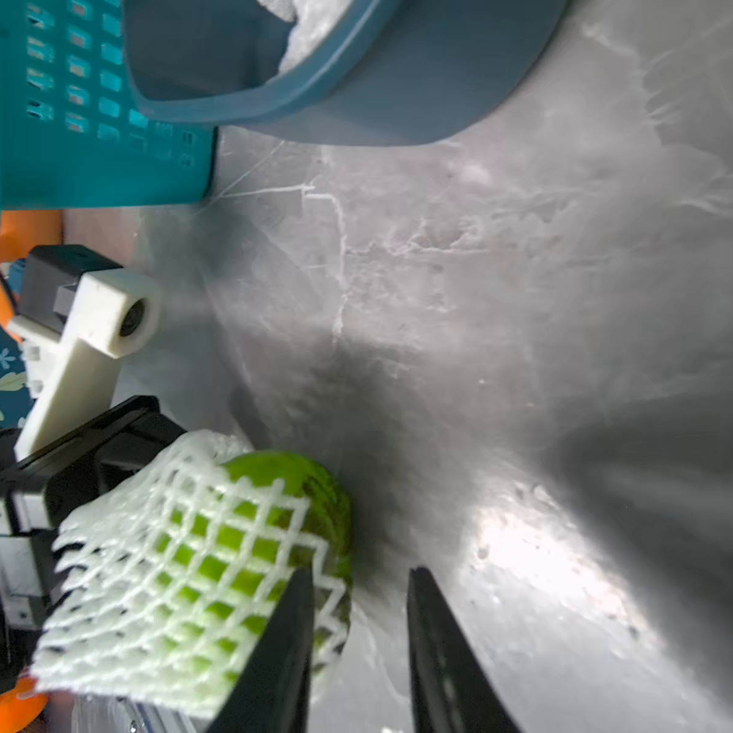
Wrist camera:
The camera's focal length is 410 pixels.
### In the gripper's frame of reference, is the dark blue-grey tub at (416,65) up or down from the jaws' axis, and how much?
Up 0.101 meters

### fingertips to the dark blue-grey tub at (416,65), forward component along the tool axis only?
Approx. 0.044 meters

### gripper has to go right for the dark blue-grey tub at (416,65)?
Yes

